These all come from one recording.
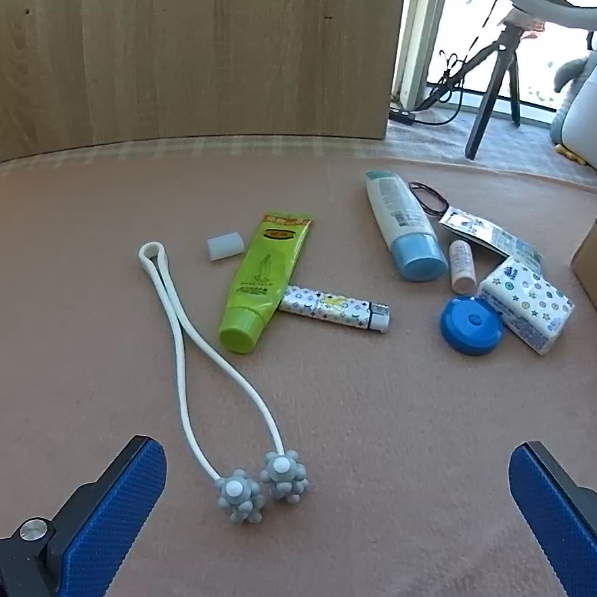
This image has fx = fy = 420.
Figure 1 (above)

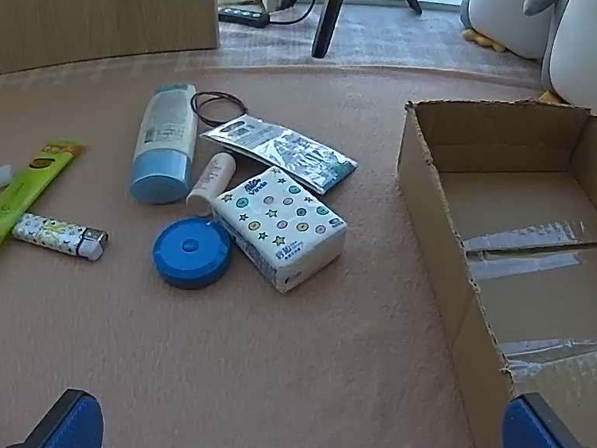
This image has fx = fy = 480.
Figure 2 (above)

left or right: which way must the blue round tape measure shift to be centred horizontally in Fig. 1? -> left
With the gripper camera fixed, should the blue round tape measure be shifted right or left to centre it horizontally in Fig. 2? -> right
